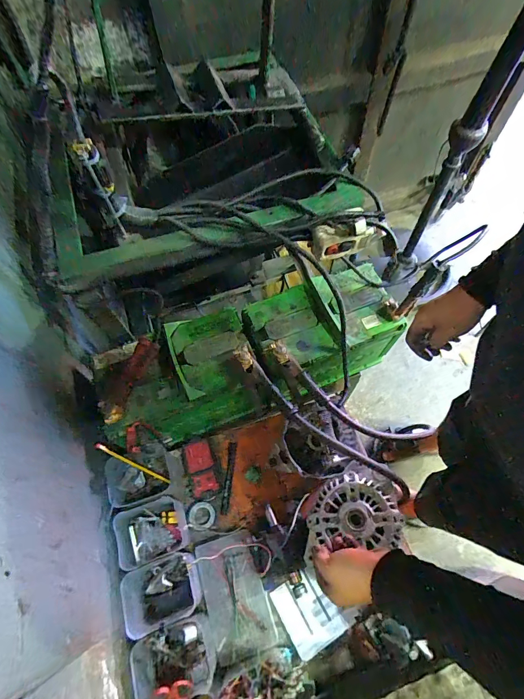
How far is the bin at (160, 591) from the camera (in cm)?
57.4
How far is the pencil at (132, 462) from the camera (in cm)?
63.1
